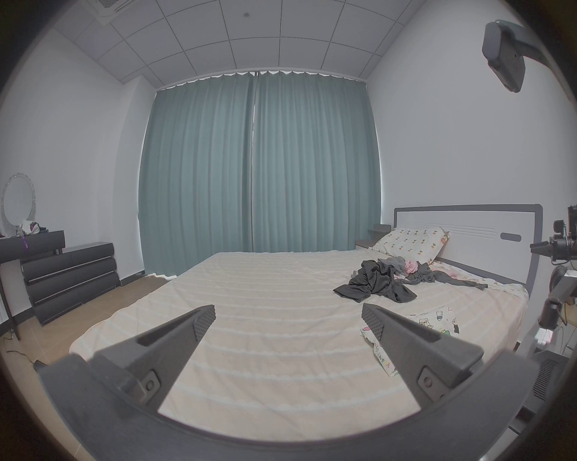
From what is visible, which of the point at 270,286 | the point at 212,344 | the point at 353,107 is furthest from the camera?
the point at 353,107

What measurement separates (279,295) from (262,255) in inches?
30.57

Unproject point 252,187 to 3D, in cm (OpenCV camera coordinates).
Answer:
(-40.3, -50.5, 174.5)

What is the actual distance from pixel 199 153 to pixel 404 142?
7.856 feet

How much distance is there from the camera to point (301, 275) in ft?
3.084

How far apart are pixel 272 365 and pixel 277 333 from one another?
13.2 centimetres

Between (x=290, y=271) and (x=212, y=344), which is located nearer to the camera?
(x=212, y=344)

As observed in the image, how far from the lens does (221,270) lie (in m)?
1.006

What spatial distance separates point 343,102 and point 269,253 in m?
2.254

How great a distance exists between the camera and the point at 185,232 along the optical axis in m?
1.753

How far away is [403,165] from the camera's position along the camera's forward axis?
4.566ft

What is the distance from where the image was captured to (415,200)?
1.271 m

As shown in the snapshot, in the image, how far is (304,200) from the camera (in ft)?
5.903

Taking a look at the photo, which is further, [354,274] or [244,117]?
[244,117]

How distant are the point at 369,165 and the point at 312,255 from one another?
4.751ft

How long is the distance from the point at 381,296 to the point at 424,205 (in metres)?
1.156

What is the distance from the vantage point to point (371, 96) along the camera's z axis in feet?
5.516

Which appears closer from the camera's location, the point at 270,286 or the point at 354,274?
the point at 270,286

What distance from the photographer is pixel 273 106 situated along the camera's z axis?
5.467 ft

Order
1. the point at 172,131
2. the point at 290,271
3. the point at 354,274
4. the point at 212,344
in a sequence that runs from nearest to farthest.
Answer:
the point at 212,344 → the point at 354,274 → the point at 290,271 → the point at 172,131

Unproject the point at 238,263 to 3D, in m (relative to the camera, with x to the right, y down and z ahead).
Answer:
(-0.381, 0.259, 1.184)

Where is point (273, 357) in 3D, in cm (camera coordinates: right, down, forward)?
(-3.4, 32.6, 33.0)

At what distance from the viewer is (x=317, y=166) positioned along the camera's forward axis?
177.2 cm
